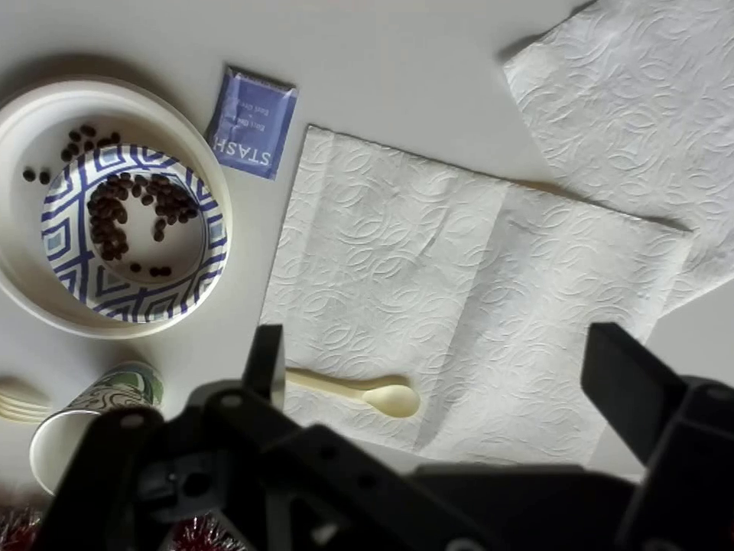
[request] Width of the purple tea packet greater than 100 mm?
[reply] No
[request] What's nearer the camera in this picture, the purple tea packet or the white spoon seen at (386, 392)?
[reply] purple tea packet
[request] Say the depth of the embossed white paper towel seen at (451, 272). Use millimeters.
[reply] 504
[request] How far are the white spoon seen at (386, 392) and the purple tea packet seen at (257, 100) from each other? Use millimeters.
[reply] 290
